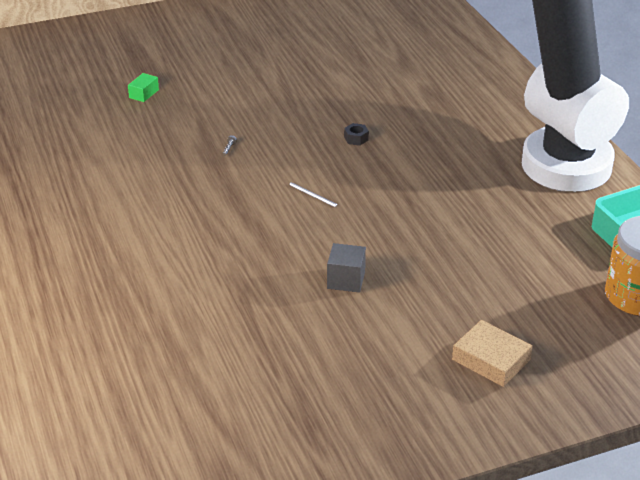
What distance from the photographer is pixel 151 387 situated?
55.18 inches

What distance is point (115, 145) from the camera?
179.8 centimetres

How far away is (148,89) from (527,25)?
243.3 centimetres

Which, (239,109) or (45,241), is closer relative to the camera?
(45,241)

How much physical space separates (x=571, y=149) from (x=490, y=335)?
37.7cm

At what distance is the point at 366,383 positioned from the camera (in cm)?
140.6

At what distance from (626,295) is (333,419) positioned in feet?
1.310

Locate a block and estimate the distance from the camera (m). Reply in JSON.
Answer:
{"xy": [346, 267], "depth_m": 1.512}

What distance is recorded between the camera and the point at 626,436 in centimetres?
135.7

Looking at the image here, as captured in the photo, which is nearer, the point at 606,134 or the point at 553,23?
the point at 553,23

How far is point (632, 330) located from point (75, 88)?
95.2 centimetres

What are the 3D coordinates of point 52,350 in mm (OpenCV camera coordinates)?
(-318, 131, 1451)

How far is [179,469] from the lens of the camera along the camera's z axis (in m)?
1.304

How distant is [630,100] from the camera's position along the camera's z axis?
3.699 meters

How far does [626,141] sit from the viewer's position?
11.552ft

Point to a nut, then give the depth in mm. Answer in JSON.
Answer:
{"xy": [356, 134], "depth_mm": 1790}

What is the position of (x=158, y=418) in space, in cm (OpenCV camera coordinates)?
(-18.0, 19.9, 136.3)

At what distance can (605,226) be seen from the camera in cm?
160.6

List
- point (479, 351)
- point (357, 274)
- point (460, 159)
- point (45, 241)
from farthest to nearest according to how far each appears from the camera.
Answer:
point (460, 159) > point (45, 241) > point (357, 274) > point (479, 351)
